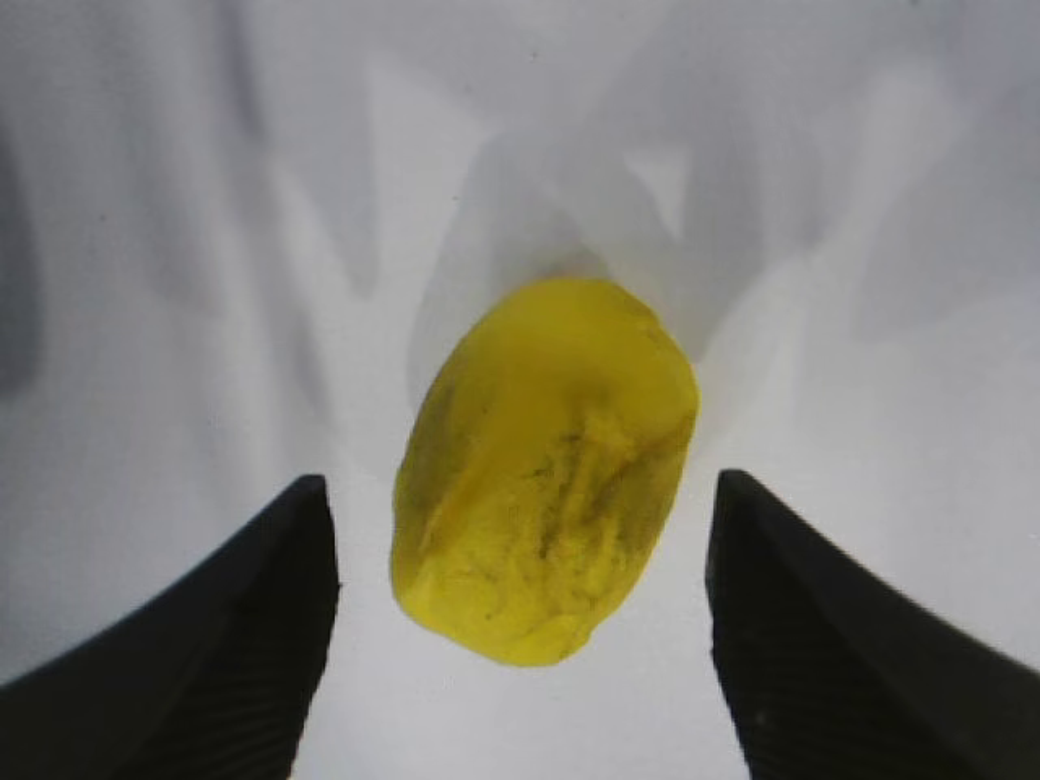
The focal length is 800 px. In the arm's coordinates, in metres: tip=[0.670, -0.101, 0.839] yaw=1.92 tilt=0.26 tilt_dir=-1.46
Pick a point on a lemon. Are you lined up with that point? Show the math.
Lemon: at (543, 472)
Where the gripper would land: (523, 509)
Offset right in the image ~ 0.003 m
Offset up in the image ~ 0.005 m
Image right, in the arm's axes = (cos(yaw), sin(yaw)) = (cos(1.92), sin(1.92)) = (-0.342, 0.940)
Image up, in the arm's axes = (-sin(yaw), cos(yaw)) = (-0.940, -0.342)
Move = offset right * image right + offset up * image up = 0.003 * (-0.342, 0.940) + 0.005 * (-0.940, -0.342) = (-0.006, 0.001) m
Goal = tip + move = (0.670, -0.101) + (-0.006, 0.001) = (0.664, -0.100) m
Distance to move = sqrt((-0.006)**2 + 0.001**2) = 0.006 m
Lined up (within 0.02 m)? 0.006 < 0.02, so yes
